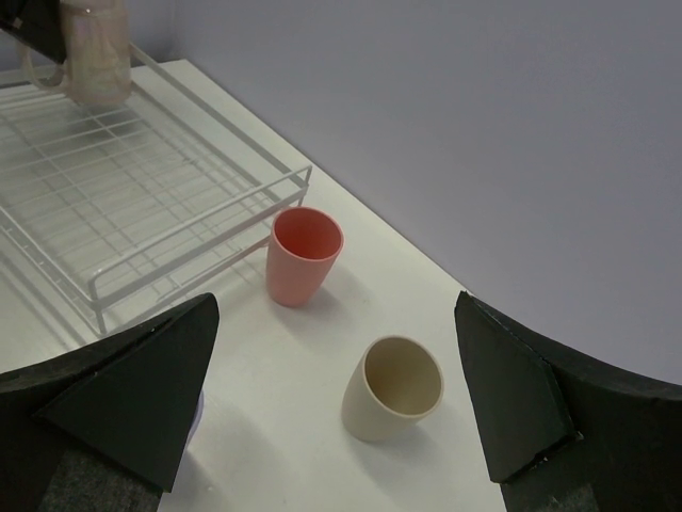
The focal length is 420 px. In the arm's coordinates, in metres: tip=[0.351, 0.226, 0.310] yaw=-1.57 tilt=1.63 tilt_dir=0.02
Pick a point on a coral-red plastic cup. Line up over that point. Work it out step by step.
Coral-red plastic cup: at (306, 239)
Spot straight below the gripper: (243, 501)
Error right in the picture ≈ 0.018 m
Error up in the picture ≈ 0.261 m
Picture right, in the arm's axes = (cos(yaw), sin(yaw)) = (cos(-1.57), sin(-1.57)) = (0.001, -1.000)
Picture up, in the arm's axes = (-sin(yaw), cos(yaw)) = (1.000, 0.001)
Move = error right × picture right + error up × picture up = 0.018 × (0.001, -1.000) + 0.261 × (1.000, 0.001) = (0.261, -0.018) m
Goal = tip + move = (0.351, 0.226) + (0.261, -0.018) = (0.612, 0.208) m
Distance to move = √(0.261² + (-0.018)²) = 0.262 m
Lined up before the move (within 0.02 m)? 0.262 ≥ 0.02, so no
